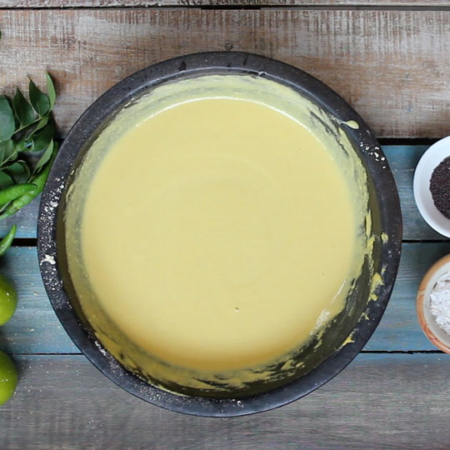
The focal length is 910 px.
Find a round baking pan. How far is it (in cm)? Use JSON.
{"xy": [340, 327], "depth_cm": 64.9}
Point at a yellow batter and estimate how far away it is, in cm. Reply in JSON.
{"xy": [217, 232], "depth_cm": 65.1}
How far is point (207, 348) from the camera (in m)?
0.661
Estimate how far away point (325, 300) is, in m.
0.662
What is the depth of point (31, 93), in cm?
66.8
